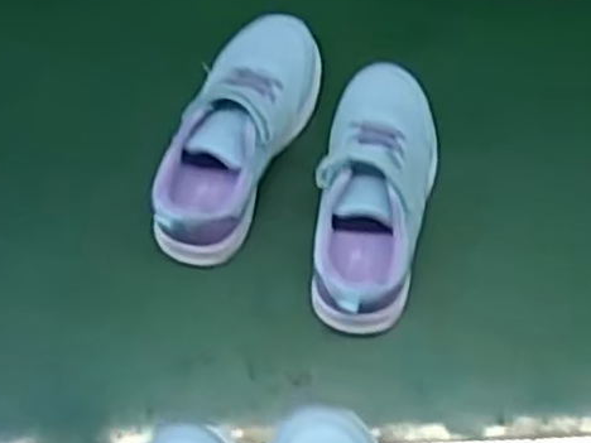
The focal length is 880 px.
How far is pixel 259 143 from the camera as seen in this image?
62.3 centimetres

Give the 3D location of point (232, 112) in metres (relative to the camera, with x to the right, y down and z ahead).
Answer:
(-0.044, -0.078, 0.630)

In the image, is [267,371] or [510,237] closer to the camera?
[267,371]

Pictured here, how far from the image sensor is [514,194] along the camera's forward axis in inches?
33.11

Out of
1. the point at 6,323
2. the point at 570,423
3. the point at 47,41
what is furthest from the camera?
the point at 47,41

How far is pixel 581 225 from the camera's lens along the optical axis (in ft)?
2.698

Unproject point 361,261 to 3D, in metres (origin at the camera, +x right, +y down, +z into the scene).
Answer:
(0.049, 0.030, 0.641)

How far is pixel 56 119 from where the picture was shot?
77.5cm

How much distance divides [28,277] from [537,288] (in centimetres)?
46.2

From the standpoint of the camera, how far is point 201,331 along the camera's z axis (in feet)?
2.176

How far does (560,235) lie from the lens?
830mm

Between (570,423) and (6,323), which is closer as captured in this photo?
(570,423)

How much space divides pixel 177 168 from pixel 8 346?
0.185 m

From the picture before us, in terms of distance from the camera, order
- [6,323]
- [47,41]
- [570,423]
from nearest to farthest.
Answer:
[570,423] → [6,323] → [47,41]

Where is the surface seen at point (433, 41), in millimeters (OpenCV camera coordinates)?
(134, -176, 839)

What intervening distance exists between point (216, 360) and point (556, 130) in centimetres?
40.0

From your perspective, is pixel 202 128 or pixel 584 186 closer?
pixel 202 128

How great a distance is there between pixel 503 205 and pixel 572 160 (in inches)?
3.11

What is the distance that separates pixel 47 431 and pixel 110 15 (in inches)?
14.32

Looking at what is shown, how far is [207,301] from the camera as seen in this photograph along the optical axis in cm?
66.9

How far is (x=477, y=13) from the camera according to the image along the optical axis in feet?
2.704

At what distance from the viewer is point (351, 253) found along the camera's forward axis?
649 mm

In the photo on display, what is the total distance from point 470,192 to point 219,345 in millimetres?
323
